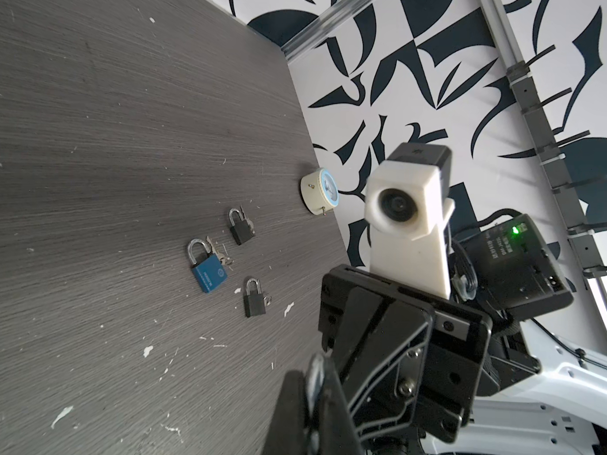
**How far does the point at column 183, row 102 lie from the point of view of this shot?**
43.6 cm

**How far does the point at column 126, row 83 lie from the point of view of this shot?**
36.8 cm

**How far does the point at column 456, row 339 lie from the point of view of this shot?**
16.8 cm

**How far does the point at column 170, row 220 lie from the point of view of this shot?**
36.5 cm

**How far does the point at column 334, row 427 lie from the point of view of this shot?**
7.1 cm

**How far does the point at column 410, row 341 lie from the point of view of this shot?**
15.8 cm

